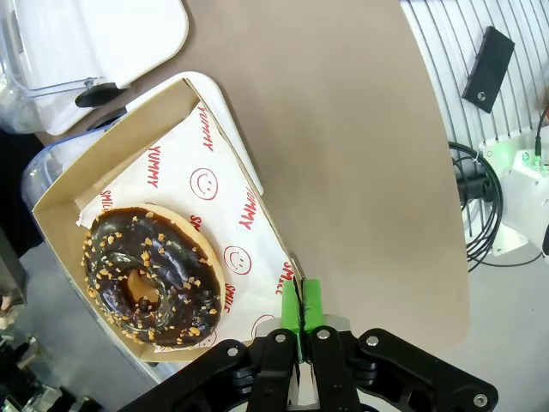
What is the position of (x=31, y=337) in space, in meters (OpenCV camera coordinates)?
(-2.541, 1.332, 2.344)

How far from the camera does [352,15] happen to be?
0.31m

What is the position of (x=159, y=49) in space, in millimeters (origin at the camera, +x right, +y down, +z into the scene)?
(-143, -201, 335)

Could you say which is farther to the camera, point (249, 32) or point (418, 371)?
point (249, 32)

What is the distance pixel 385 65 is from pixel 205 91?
216mm

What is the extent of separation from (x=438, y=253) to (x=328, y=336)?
383 mm

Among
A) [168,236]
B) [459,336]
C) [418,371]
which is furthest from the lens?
[459,336]

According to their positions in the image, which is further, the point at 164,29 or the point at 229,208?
the point at 164,29

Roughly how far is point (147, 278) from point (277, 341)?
87mm

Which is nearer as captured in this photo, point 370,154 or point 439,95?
point 370,154

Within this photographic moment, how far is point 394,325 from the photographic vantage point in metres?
0.47

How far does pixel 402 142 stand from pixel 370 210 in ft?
0.33

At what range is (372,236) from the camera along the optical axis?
41.5 cm

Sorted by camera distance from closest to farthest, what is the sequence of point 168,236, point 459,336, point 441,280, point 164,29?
1. point 168,236
2. point 164,29
3. point 441,280
4. point 459,336

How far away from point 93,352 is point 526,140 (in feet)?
9.60

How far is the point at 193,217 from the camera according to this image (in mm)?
159

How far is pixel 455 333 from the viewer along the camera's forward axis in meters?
0.47

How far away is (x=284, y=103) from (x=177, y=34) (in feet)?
0.51

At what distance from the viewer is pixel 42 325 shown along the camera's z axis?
2159 millimetres

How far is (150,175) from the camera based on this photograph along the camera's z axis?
0.16m

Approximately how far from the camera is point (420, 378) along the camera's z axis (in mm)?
75

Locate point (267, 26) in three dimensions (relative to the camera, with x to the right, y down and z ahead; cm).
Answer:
(-0.8, -22.0, 32.7)

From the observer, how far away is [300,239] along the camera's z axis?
432 mm
